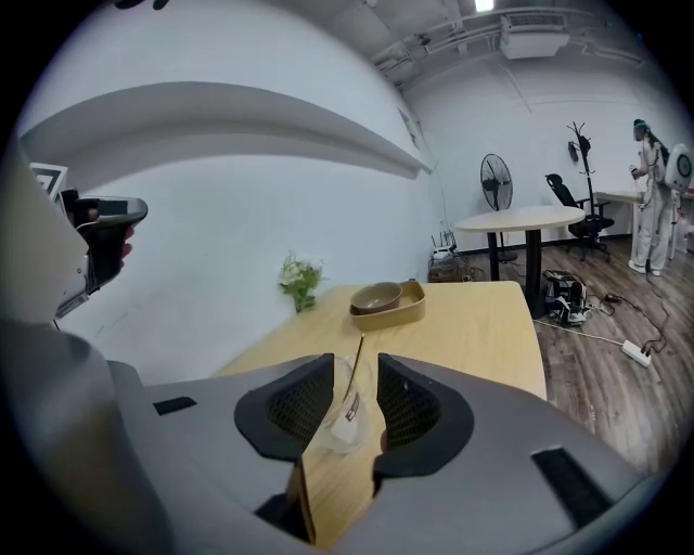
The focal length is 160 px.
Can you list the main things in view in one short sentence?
I can see a wooden table with a bowl, a tray and a plant by it, plus a round table, a fan, an office chair, a coat rack, a power strip and a person in light clothing.
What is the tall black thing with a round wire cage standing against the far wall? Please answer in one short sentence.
It is a standing fan.
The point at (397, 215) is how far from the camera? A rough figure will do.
~127 centimeters
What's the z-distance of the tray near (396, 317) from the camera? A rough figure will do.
~30 centimeters
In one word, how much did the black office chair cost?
Unknown
